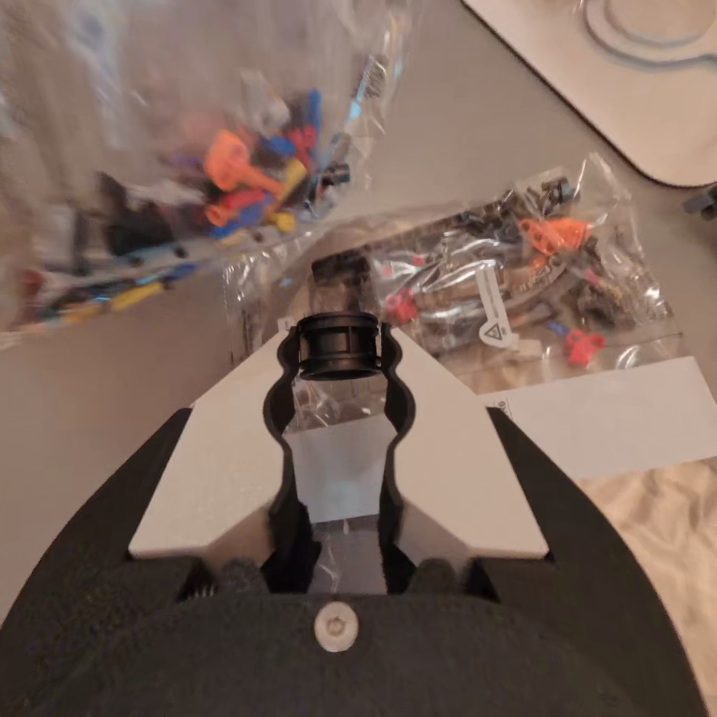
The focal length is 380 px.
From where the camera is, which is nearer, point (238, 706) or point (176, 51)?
point (238, 706)

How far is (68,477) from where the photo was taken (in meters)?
0.18

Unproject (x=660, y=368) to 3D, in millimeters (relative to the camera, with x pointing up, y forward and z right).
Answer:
(-5, 166, 127)

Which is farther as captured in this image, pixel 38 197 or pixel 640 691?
pixel 38 197

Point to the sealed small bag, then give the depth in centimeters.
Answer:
(499, 287), 18.0 centimeters

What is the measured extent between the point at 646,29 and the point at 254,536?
1.155 feet

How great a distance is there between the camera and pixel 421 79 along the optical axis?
0.829 feet

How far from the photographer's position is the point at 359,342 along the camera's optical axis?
0.14 meters

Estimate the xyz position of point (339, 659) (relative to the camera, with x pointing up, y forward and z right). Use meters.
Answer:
(-0.037, 0.045, -0.003)

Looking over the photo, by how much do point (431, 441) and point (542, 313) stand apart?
0.397 feet

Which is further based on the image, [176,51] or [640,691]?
[176,51]

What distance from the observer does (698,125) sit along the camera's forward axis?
0.751 feet

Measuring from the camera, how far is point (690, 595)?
0.518 feet

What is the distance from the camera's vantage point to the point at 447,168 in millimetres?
230

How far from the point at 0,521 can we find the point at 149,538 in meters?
0.18

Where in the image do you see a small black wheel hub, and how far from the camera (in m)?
(338, 348), 0.132 m

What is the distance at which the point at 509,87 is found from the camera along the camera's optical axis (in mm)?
248

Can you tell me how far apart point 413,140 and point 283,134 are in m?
0.15

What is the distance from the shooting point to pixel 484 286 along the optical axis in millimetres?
181
